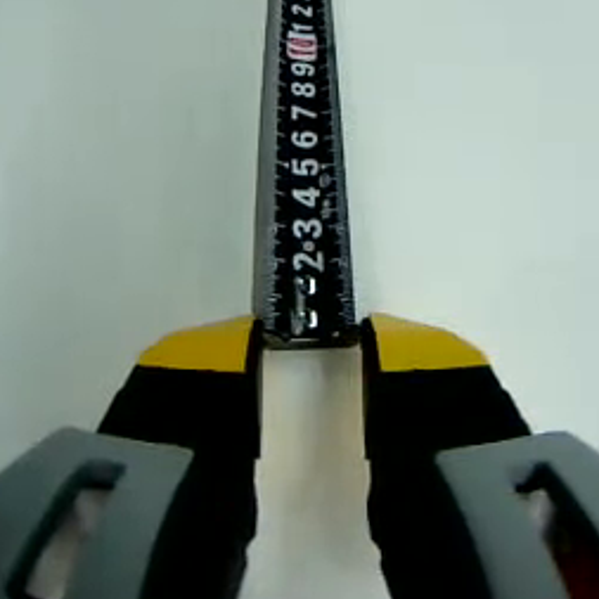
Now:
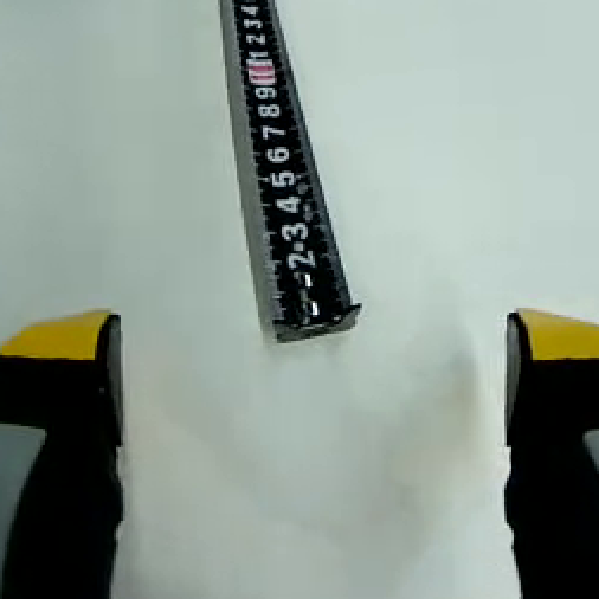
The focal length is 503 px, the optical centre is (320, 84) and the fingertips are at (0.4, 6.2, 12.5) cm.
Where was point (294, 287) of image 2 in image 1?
[293, 292]
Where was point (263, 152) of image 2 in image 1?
[288, 134]
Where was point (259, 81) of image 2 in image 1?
[297, 56]
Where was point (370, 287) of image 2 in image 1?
[383, 301]
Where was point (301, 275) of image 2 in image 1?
[305, 279]
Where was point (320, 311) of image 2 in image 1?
[319, 323]
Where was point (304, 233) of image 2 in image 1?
[317, 231]
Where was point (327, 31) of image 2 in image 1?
[384, 10]
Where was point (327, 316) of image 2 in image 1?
[325, 330]
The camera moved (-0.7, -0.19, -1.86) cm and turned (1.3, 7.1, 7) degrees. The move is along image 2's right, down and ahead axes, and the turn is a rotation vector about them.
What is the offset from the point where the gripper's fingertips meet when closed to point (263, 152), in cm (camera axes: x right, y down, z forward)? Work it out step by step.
Match in image 1: (288, 134)
Lens distortion: small
Corrected for the turn = (288, 134) rotated by (-1.3, -7.1, -7) degrees = (232, 154)
Disparity in x = 232 − 263 = -31 px
Pixels from centre = 232 − 320 = -88 px
Depth = (focal length × move right − pixels from centre × move ahead) ÷ disparity = (503 × (-0.7) − (-88) × (-1.86)) ÷ (-31) = (-352.1 − 163.68) ÷ (-31) = -515.78 ÷ (-31) = 16.6 cm
Right of the camera = (x − centre x) × depth ÷ focal length = (263 − 320) × 16.6 ÷ 503 = -1.9 cm
Down from the camera = (y − centre y) × depth ÷ focal length = (152 − 84) × 16.6 ÷ 503 = 2.2 cm
Offset = (right, down, depth) − fingertips = (-1.9, 2.2, 16.6) − (0.4, 6.2, 12.5) = (-2.3, -4.0, 4.1) cm
Is that point where the fingertips would close? no
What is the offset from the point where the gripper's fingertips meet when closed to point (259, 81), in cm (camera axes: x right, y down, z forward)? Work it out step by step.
Match in image 1: (297, 56)
Lens distortion: small
Corrected for the turn = (297, 56) rotated by (-1.3, -7.1, -7) degrees = (231, 74)
Disparity in x = 231 − 259 = -28 px
Pixels from centre = 231 − 320 = -89 px
Depth = (focal length × move right − pixels from centre × move ahead) ÷ disparity = (503 × (-0.7) − (-89) × (-1.86)) ÷ (-28) = (-352.1 − 165.54) ÷ (-28) = -517.64 ÷ (-28) = 18.5 cm
Right of the camera = (x − centre x) × depth ÷ focal length = (259 − 320) × 18.5 ÷ 503 = -2.2 cm
Down from the camera = (y − centre y) × depth ÷ focal length = (81 − 84) × 18.5 ÷ 503 = -0.1 cm
Offset = (right, down, depth) − fingertips = (-2.2, -0.1, 18.5) − (0.4, 6.2, 12.5) = (-2.6, -6.3, 6.0) cm
Is that point where the fingertips would close? no
